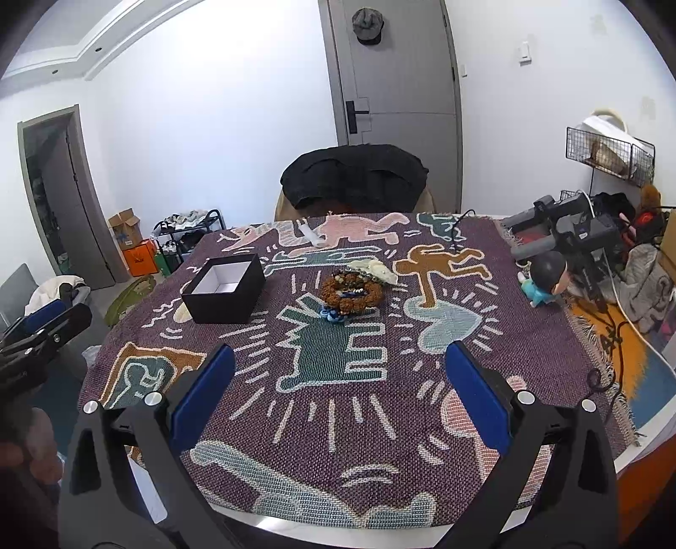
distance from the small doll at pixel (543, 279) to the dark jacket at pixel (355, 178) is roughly 645 millimetres
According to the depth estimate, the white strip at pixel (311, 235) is 603 millimetres from the camera.
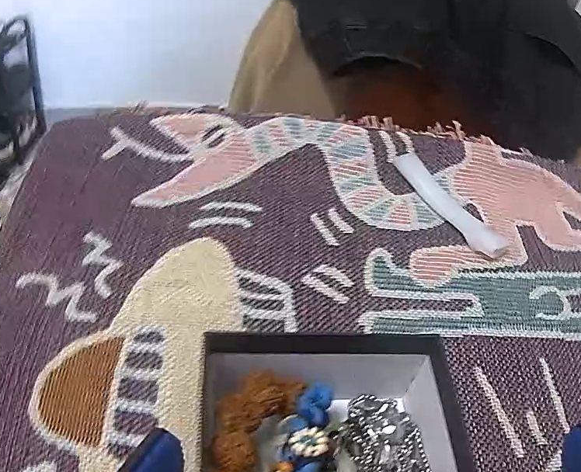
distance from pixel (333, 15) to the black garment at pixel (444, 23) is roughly 146 millimetres
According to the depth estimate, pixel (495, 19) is 538 millimetres from the camera.
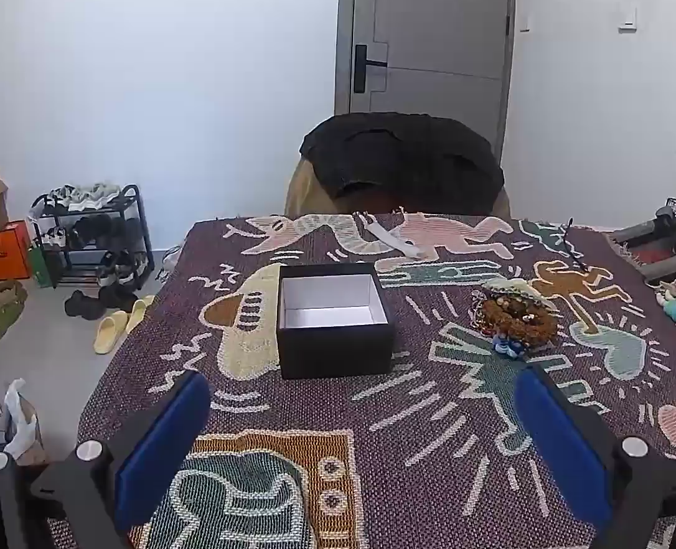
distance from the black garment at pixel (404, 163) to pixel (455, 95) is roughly 1164 millimetres
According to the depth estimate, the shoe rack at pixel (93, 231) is 1686 millimetres from the camera.
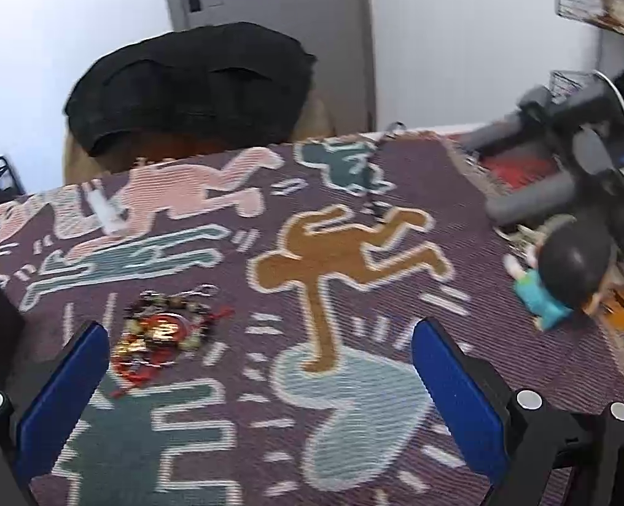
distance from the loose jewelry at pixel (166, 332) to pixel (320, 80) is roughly 1637 millimetres
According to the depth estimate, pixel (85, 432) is 213 millimetres from the camera.
